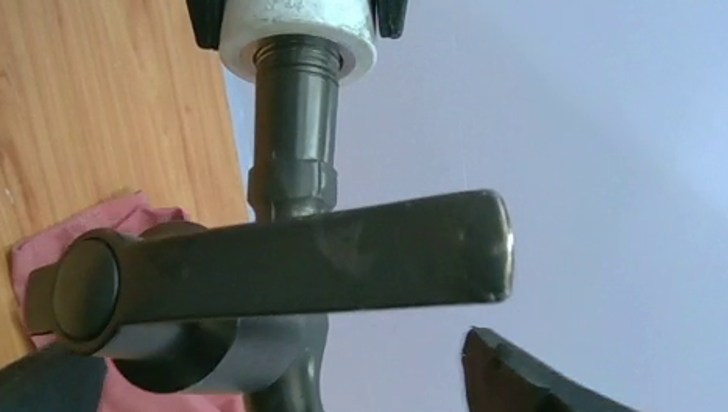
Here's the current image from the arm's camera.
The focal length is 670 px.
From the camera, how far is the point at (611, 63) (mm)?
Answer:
Approximately 654 millimetres
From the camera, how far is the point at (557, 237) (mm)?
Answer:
Approximately 697 millimetres
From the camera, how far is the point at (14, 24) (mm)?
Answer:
Approximately 398 millimetres
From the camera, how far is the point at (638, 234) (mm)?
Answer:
Approximately 682 millimetres
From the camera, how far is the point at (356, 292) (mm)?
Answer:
Approximately 84 millimetres
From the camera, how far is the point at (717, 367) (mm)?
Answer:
Approximately 693 millimetres
